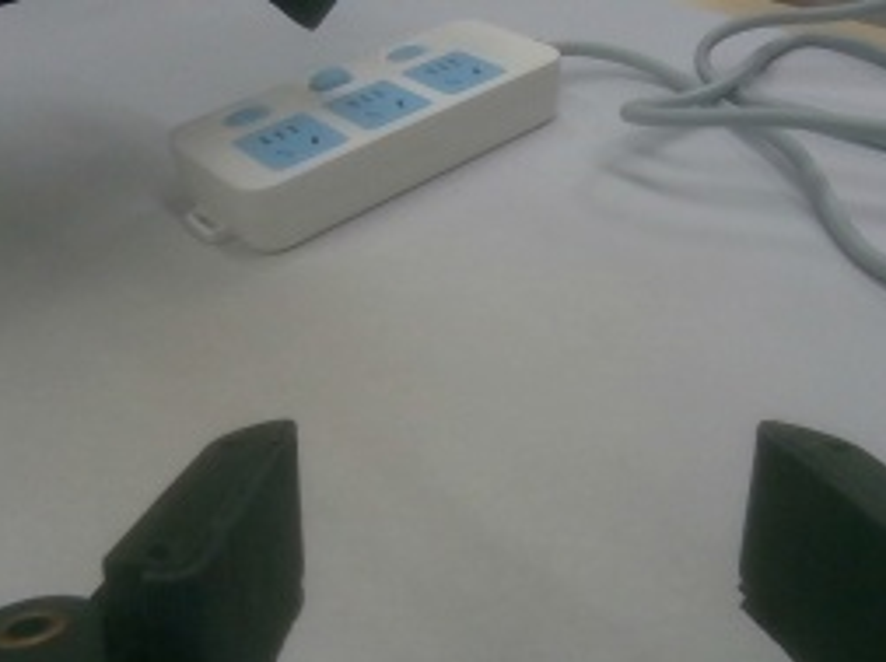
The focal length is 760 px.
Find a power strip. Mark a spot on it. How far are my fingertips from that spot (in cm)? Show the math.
Where the fingertips would meet: pixel (517, 478), depth: about 11.2 cm
Power strip: pixel (306, 152), depth: about 27.4 cm
Forward = object depth - fingertip depth = 27.4 - 11.2 = 16.2 cm
Right of the fingertips: about -6.3 cm
Down from the fingertips: about -10.6 cm
Straight-line distance = sqrt(forward^2 + right^2 + down^2) = sqrt(16.2^2 + (-6.3)^2 + (-10.6)^2) = 20.4 cm
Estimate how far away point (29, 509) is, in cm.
21.2
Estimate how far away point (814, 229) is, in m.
0.280
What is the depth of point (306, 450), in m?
0.223
